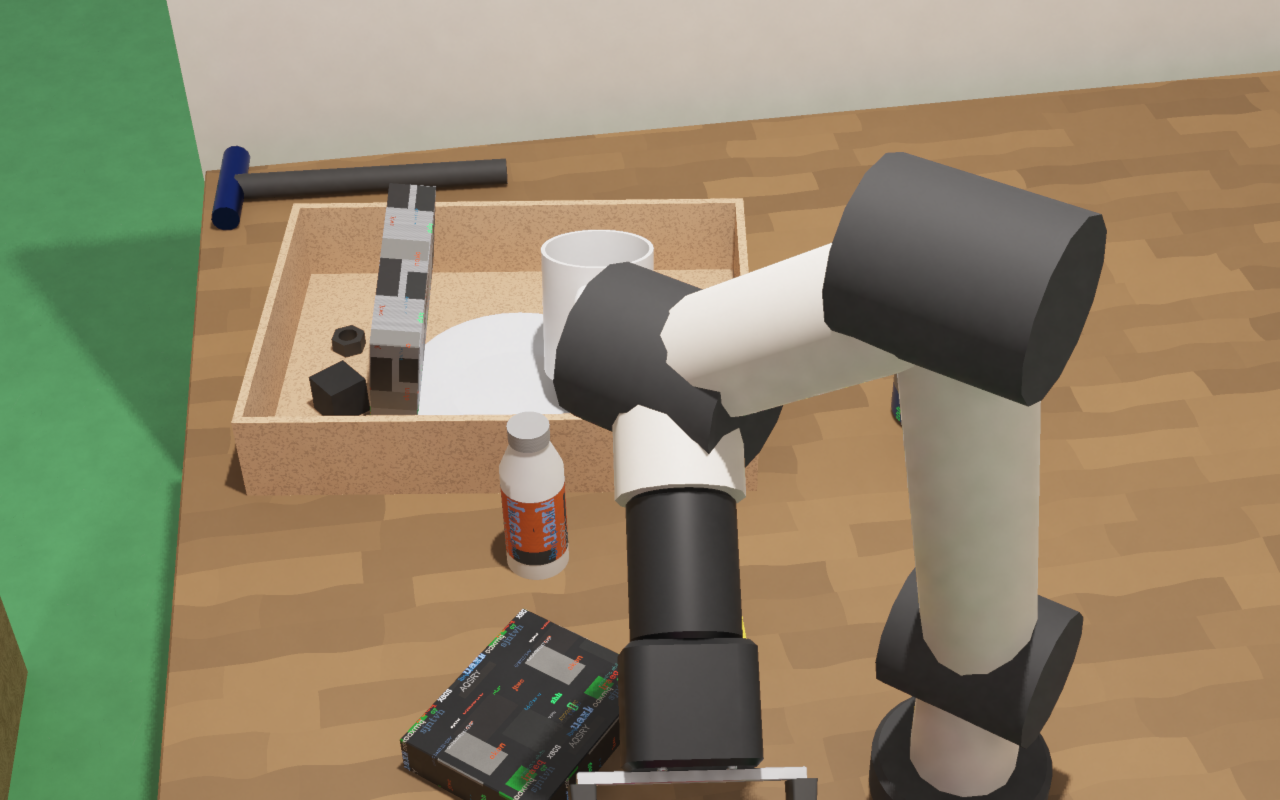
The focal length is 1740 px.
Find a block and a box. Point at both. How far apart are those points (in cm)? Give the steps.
Block: pixel (339, 391), depth ~ 140.3 cm
Box: pixel (402, 301), depth ~ 136.0 cm
Difference in the image plane ~ 9.0 cm
Depth difference = 140.3 - 136.0 = 4.3 cm
Straight-line distance = sqrt(difference in the image plane**2 + depth difference**2) = sqrt(9.0**2 + 4.3**2) = 10.0 cm
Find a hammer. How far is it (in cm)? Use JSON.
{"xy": [337, 181], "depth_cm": 167.4}
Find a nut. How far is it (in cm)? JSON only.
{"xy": [348, 341], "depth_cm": 148.5}
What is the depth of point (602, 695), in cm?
116.1
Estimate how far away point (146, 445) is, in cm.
247.5
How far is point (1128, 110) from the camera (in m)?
1.790
